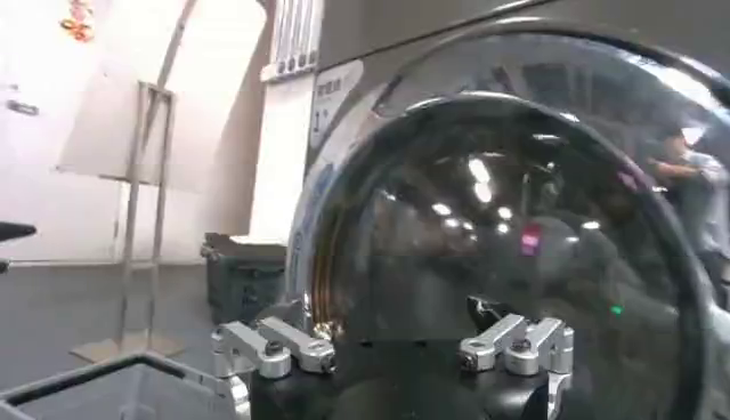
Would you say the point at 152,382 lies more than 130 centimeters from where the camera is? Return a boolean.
False

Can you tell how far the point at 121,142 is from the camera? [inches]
52 inches from the camera.

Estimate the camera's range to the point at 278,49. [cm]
205 centimeters, roughly.

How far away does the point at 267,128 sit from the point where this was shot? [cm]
That's 216 centimeters.

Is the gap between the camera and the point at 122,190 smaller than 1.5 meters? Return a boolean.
False

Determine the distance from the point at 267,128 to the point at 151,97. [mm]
About 823 millimeters, straight-line.

